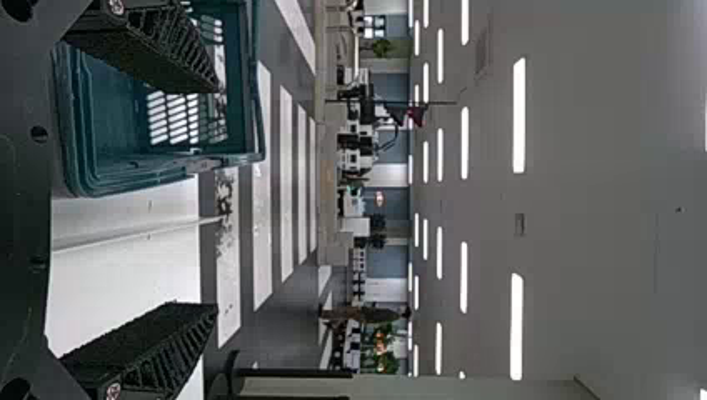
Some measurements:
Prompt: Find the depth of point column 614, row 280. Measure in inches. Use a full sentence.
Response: The range from the camera to point column 614, row 280 is 96.9 inches.

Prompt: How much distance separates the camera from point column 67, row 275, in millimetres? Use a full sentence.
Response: The distance from the camera to point column 67, row 275 is 360 millimetres.

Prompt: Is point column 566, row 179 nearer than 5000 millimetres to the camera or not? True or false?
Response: True.

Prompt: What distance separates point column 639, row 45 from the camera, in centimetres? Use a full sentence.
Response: The camera sees point column 639, row 45 at a depth of 224.5 centimetres.

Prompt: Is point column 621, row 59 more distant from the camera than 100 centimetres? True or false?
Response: True.

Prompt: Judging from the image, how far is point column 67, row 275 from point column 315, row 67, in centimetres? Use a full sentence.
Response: In the real scene, point column 67, row 275 and point column 315, row 67 are separated by 657.0 centimetres, point to point.

